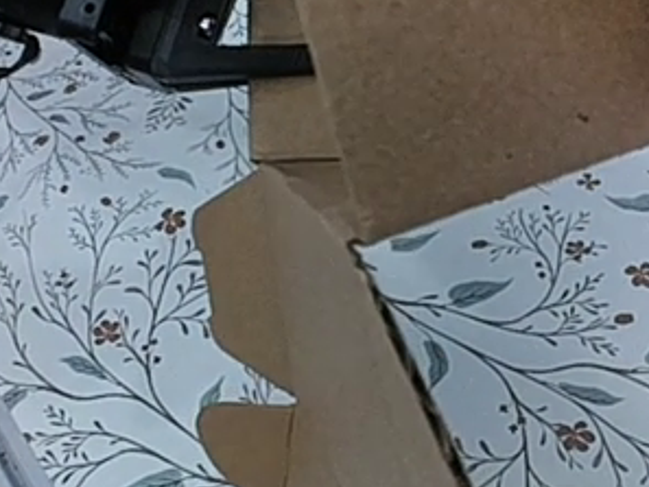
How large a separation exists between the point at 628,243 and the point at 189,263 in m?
0.230

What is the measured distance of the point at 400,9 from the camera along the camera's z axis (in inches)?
3.51

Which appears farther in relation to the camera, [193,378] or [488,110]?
[193,378]

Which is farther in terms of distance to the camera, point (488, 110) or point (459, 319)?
point (459, 319)

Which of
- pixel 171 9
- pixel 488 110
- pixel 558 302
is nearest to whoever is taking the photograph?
pixel 488 110

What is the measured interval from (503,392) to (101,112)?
33.4 centimetres

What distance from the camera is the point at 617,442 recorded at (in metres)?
0.291

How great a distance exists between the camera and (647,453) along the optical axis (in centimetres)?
28.5

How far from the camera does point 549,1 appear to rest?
91mm

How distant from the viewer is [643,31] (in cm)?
9.2

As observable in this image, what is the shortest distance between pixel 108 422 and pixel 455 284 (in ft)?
0.591

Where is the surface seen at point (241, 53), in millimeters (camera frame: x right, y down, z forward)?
(-28, -63, 242)

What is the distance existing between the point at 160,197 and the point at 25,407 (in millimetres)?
147

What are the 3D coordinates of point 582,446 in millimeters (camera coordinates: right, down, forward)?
(108, 86, 293)

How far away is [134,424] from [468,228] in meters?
0.193

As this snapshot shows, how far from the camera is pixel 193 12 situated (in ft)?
0.760

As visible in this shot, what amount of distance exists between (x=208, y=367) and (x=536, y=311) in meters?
0.158

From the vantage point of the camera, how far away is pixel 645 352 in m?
0.316

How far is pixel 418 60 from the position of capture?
0.300ft

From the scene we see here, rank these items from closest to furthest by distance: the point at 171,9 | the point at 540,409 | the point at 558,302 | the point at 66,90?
the point at 171,9, the point at 540,409, the point at 558,302, the point at 66,90

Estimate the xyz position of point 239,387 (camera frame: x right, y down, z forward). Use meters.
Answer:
(-0.040, 0.066, 0.339)

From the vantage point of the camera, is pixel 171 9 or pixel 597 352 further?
pixel 597 352

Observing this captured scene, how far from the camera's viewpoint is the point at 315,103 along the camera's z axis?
0.818 ft
